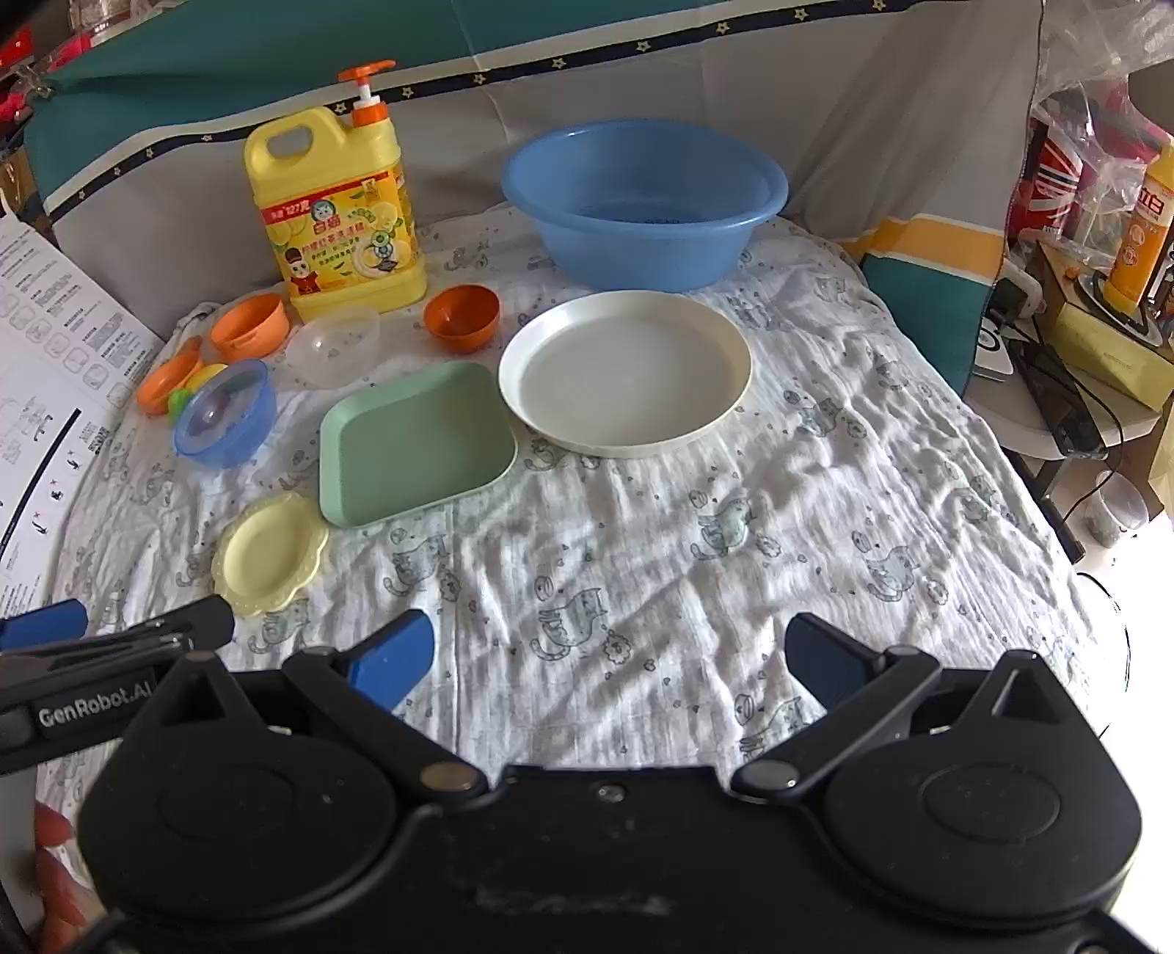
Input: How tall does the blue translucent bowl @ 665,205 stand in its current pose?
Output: The blue translucent bowl @ 665,205 stands 4.1 in high.
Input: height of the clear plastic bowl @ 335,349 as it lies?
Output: The clear plastic bowl @ 335,349 rises 1.3 in from the bed.
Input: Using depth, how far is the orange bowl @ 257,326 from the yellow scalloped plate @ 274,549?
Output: In the real scene, the orange bowl @ 257,326 and the yellow scalloped plate @ 274,549 are separated by 10.5 in, point to point.
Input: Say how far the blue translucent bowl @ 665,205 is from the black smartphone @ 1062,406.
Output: The estimated distance from the black smartphone @ 1062,406 to the blue translucent bowl @ 665,205 is 20.0 in.
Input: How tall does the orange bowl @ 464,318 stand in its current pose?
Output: The orange bowl @ 464,318 rises 1.2 in from the bed.
